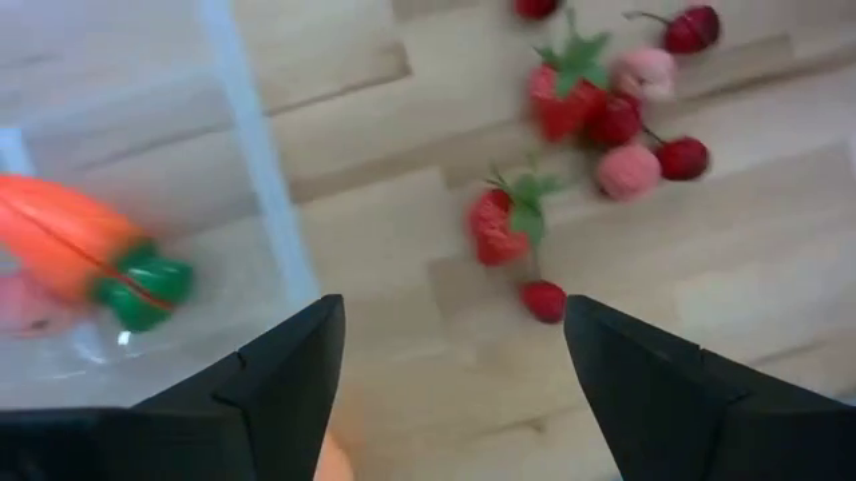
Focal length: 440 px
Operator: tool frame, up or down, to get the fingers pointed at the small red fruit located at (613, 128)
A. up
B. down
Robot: A
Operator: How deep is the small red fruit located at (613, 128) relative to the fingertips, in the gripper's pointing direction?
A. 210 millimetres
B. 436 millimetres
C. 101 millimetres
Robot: C
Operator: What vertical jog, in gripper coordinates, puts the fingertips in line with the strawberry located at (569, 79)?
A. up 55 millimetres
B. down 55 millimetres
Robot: A
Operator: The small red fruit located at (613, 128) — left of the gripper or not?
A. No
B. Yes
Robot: A
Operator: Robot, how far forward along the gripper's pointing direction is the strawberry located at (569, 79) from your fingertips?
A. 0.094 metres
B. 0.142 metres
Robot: A
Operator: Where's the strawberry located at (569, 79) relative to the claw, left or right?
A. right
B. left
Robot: A
